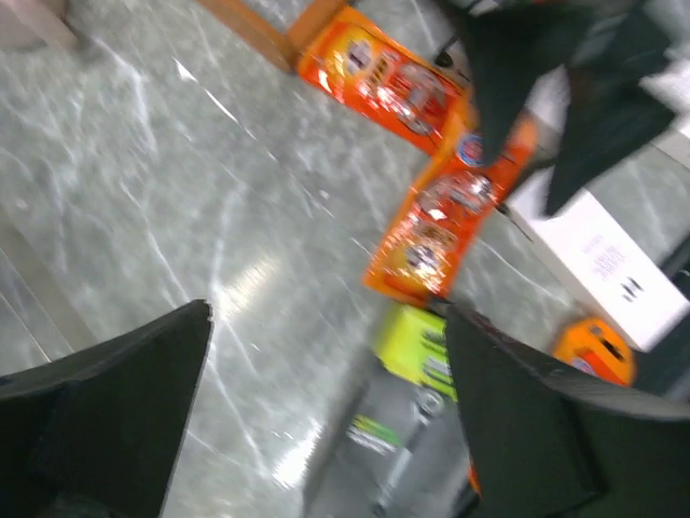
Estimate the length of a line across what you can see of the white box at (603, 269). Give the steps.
Real span ~ 16.9 cm
Endpoints: (525, 182), (663, 335)
Apparent span = sqrt((663 - 525)**2 + (335 - 182)**2) = 206 px
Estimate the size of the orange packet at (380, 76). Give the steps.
Real span ~ 13.0 cm
Endpoints: (317, 37), (449, 119)
Apparent span = sqrt((449 - 317)**2 + (119 - 37)**2) = 155 px
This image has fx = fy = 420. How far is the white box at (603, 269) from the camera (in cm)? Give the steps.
Depth = focal length * real span / apparent span = 420 * 16.9 / 206 = 34.5 cm
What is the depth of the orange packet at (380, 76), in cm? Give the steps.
Depth = focal length * real span / apparent span = 420 * 13.0 / 155 = 35.2 cm
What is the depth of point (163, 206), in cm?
35.9
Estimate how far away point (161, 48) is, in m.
0.36
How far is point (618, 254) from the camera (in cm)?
34.0
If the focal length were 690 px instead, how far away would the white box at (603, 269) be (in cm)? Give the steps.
Depth = focal length * real span / apparent span = 690 * 16.9 / 206 = 56.6 cm
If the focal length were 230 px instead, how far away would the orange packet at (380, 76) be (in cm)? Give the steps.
Depth = focal length * real span / apparent span = 230 * 13.0 / 155 = 19.3 cm
